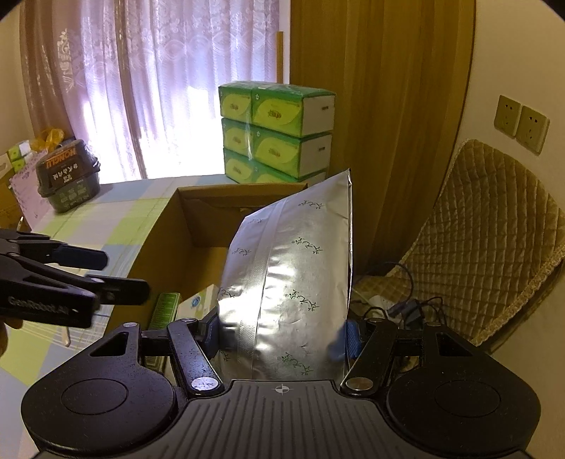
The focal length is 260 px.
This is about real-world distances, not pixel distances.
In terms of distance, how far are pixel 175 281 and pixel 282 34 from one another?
863 mm

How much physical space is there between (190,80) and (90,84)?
657 millimetres

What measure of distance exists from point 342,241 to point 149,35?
62.72 inches

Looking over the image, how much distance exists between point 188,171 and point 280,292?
1624mm

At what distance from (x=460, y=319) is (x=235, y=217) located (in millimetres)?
567

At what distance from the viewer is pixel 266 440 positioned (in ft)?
0.132

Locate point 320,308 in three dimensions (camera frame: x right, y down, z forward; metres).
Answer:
(0.017, 0.027, 0.110)

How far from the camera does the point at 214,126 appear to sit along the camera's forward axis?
4.563 feet

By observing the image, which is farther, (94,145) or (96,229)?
(94,145)

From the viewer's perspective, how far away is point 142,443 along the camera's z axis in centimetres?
3.4

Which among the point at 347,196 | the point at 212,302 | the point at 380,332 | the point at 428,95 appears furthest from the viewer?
the point at 428,95

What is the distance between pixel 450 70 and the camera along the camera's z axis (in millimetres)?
482

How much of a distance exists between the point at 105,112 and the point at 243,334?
1.710 metres

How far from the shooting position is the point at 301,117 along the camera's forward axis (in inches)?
16.12

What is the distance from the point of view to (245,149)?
0.562m

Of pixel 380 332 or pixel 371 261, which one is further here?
pixel 371 261

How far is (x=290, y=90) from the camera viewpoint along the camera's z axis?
0.411 m

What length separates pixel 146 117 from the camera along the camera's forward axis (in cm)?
128.7

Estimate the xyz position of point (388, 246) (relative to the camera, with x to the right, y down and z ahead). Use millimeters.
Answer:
(385, 10, 901)

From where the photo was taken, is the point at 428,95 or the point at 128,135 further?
the point at 128,135

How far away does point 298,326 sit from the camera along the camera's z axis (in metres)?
0.107

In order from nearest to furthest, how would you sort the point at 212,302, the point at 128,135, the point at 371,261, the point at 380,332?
the point at 380,332 → the point at 212,302 → the point at 371,261 → the point at 128,135

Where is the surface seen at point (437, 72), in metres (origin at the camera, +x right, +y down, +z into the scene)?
(0.410, -0.451, 0.493)
